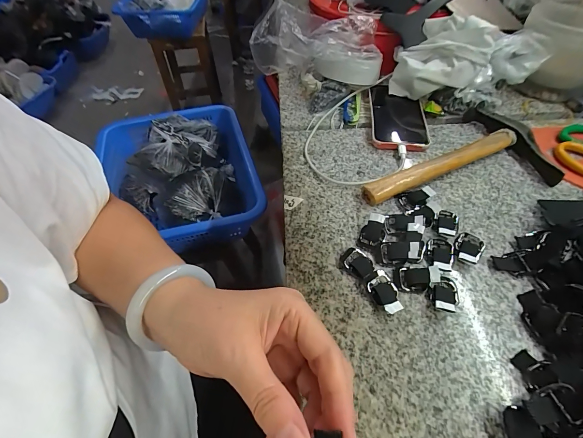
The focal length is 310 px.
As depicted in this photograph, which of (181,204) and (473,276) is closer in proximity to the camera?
(473,276)

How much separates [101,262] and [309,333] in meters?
0.207

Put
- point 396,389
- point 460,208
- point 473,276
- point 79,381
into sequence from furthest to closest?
point 460,208 → point 473,276 → point 396,389 → point 79,381

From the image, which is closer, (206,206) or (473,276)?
(473,276)

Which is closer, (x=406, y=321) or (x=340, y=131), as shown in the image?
(x=406, y=321)

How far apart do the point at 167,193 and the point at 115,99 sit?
6.112ft

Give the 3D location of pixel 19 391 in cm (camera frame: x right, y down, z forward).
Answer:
(-13.9, 8.8, 15.7)

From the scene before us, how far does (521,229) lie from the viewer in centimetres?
31.9

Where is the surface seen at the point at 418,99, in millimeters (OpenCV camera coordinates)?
(188, -176, 449)

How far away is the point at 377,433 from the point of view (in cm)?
21.4

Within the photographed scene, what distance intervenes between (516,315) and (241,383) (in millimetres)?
244

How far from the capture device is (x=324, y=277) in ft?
0.957

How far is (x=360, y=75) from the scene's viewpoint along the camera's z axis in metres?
0.442

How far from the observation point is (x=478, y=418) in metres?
0.218

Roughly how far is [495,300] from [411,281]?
0.073 m

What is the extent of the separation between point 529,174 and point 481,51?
16.9 centimetres

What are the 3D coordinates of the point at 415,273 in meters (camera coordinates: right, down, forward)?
(0.115, 0.051, 0.285)

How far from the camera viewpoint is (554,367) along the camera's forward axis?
224 mm

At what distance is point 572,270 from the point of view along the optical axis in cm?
26.4

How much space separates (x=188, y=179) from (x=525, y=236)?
578 millimetres

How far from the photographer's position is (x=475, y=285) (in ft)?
0.923

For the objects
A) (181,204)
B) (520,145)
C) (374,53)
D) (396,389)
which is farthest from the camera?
(181,204)

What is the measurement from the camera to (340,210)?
34.2 cm
